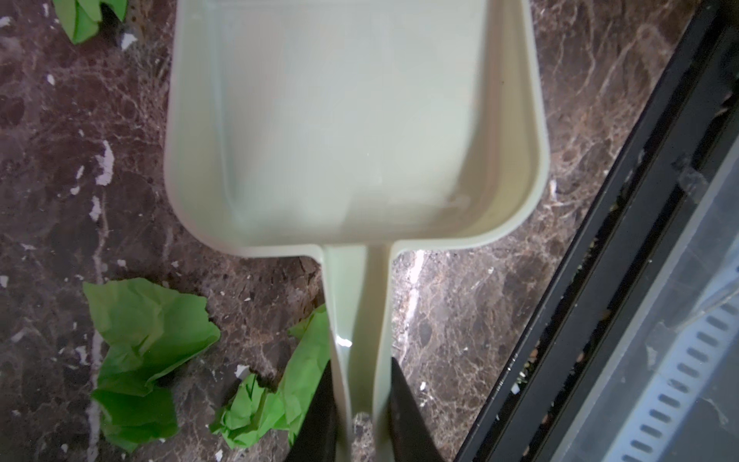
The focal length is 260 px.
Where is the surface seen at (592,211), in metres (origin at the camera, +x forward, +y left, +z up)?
(0.152, -0.136, 0.006)

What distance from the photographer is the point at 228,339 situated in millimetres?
147

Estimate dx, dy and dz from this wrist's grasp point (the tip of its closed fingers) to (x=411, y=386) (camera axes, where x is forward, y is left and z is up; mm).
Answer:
(64, -31, -42)

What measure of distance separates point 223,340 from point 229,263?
0.042 meters

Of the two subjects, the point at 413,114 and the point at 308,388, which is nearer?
the point at 413,114

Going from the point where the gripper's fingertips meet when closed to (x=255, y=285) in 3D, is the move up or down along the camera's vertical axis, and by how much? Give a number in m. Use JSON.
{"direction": "up", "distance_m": 0.019}

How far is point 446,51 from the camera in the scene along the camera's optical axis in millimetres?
96

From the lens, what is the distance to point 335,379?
0.233ft

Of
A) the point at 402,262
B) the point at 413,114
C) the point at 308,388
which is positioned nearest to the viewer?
the point at 413,114

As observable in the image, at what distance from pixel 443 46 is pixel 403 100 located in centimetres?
2.4

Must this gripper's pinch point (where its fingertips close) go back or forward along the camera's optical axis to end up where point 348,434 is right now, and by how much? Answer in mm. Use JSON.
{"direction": "back", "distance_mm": 32}

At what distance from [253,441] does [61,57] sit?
205 mm

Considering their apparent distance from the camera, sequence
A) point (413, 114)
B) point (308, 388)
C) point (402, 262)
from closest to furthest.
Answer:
point (413, 114)
point (308, 388)
point (402, 262)

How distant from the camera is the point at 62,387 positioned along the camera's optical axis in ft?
0.475

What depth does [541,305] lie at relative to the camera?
157 millimetres

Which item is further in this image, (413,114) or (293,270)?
(293,270)

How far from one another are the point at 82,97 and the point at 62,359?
0.132m

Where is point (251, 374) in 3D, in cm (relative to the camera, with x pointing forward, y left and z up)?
(15.0, 6.4, -8.2)

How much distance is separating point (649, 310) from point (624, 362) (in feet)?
0.110

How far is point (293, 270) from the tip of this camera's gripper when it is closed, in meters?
0.068

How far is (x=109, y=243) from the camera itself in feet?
0.449

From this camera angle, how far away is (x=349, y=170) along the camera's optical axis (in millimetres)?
95

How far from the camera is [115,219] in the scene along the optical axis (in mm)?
136

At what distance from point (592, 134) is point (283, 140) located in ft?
0.553

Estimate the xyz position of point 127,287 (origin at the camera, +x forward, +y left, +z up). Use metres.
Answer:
(0.129, 0.117, -0.030)

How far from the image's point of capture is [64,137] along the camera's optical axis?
129 millimetres

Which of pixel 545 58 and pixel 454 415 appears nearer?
pixel 545 58
